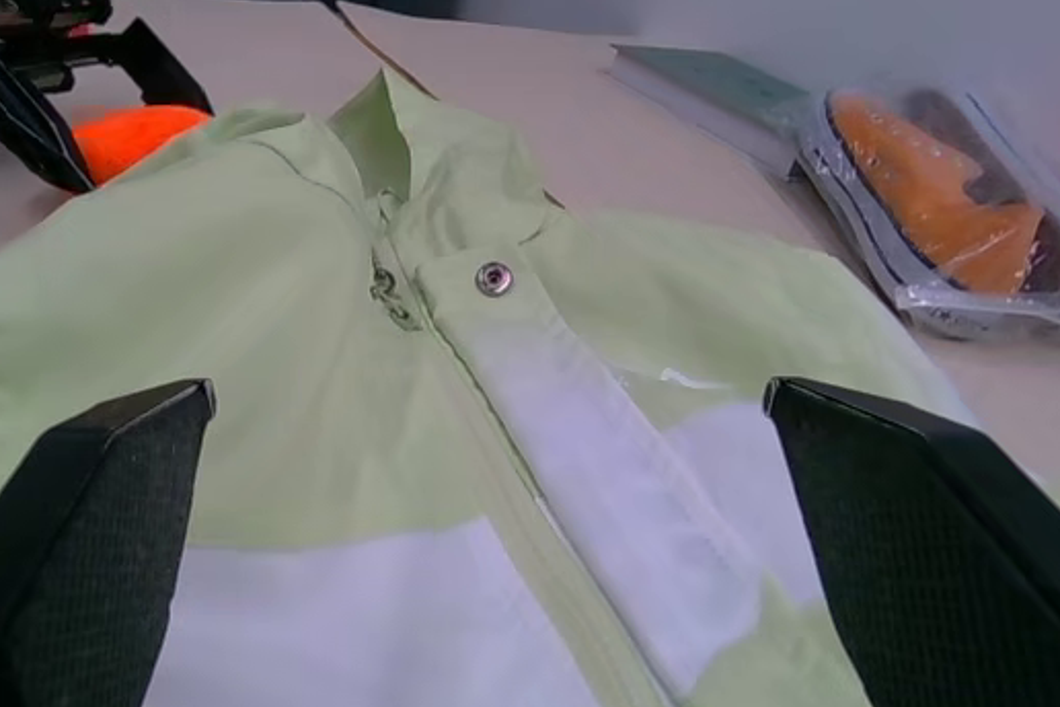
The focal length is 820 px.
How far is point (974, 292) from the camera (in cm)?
44.0
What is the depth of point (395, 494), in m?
0.23
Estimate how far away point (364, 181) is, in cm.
39.1
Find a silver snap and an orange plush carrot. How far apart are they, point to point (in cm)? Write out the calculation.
Silver snap: at (496, 278), depth: about 34.2 cm
Orange plush carrot: at (116, 140), depth: about 32.6 cm
Offset in the image plane: about 16.3 cm
Depth offset = 34.2 - 32.6 = 1.6 cm
Distance = sqrt(offset in the image plane^2 + depth offset^2) = sqrt(16.3^2 + 1.6^2) = 16.4 cm
